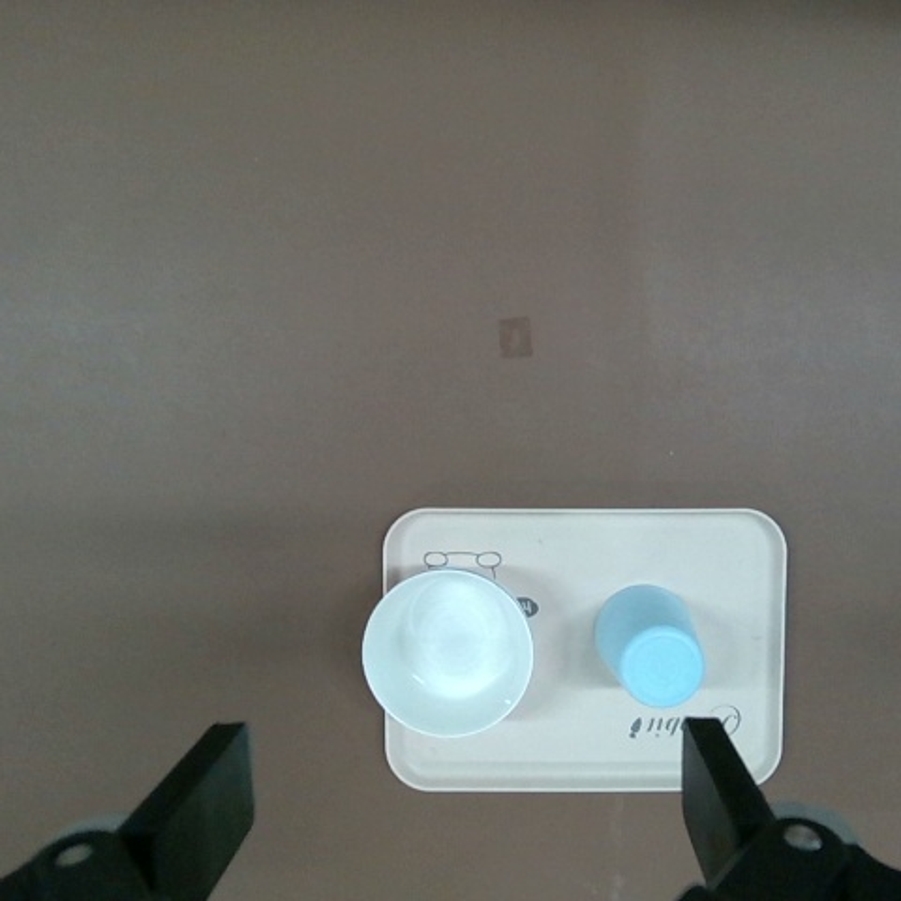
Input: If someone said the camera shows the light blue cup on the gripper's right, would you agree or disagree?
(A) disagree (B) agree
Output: (B) agree
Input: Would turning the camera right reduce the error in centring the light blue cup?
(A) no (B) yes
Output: (B) yes
